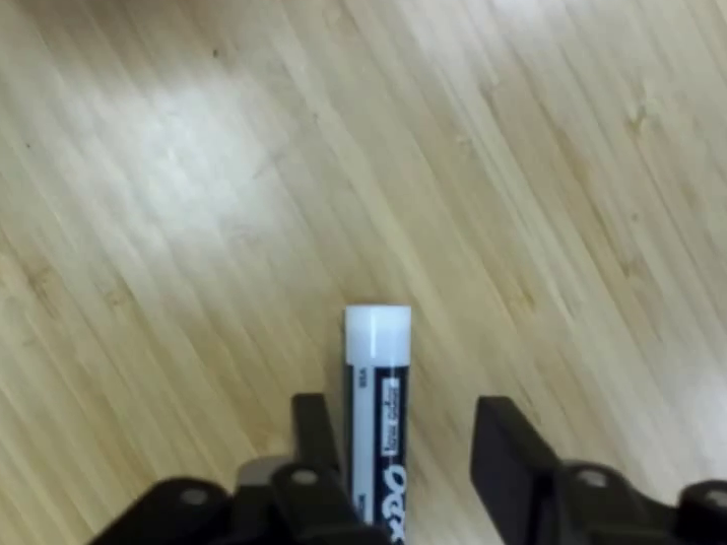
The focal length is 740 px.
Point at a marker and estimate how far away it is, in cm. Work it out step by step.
Position in the image: (379, 323)
Opposite edges: (349, 428), (405, 428)
Apparent size = 405 - 349 = 56 px
Real size ≈ 1.5 cm
Depth = focal length * real size / apparent size = 740 * 1.5 / 56 = 19.8 cm
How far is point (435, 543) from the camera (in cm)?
22.8
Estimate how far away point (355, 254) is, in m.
0.219
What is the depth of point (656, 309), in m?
0.227
